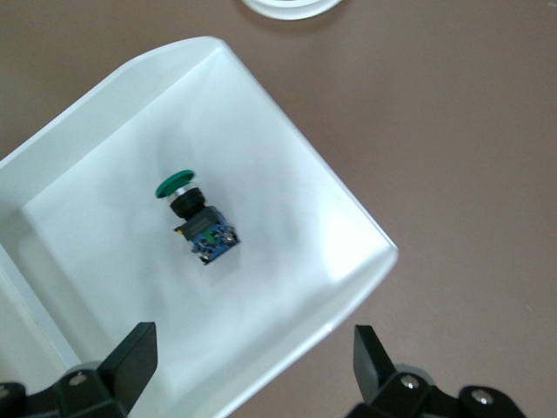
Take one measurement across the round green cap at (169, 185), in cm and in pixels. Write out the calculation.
Real size ≈ 3.7 cm
Edge pixels: (155, 195), (192, 171)
Size in pixels = sqrt((192 - 155)^2 + (195 - 171)^2) = 44 px
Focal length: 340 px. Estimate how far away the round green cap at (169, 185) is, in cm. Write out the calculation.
Depth = focal length * real size / size in pixels = 340 * 3.7 / 44 = 28.6 cm
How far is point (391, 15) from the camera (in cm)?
37.7
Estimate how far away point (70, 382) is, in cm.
10.3
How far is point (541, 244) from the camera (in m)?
0.347
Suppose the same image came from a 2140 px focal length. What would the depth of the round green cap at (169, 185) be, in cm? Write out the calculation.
Depth = focal length * real size / size in pixels = 2140 * 3.7 / 44 = 180.0 cm
